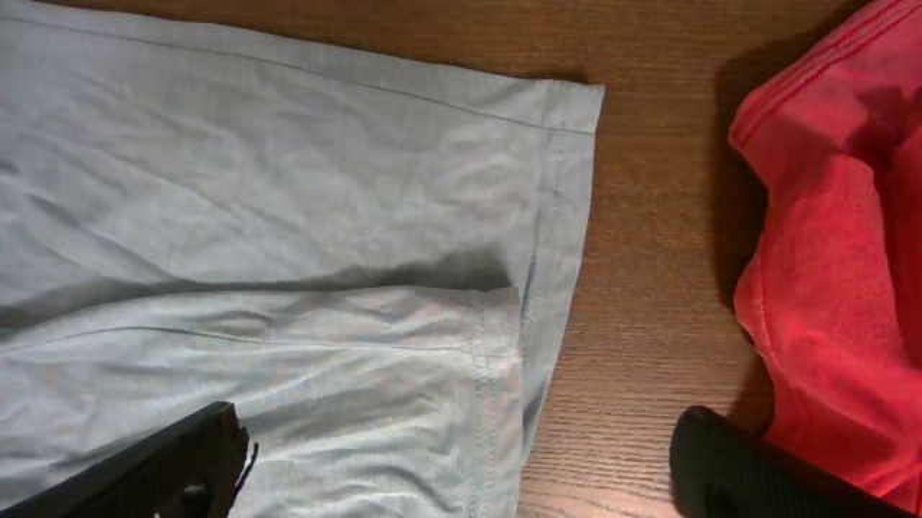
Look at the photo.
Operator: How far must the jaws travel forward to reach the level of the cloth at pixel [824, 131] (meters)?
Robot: Roughly 0.114 m.
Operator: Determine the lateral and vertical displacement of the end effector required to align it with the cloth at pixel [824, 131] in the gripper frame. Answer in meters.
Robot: The gripper should go 0.143 m to the right and 0.041 m up.
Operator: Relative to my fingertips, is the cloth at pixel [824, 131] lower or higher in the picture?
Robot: In the picture, the cloth at pixel [824, 131] appears higher than the fingertips.
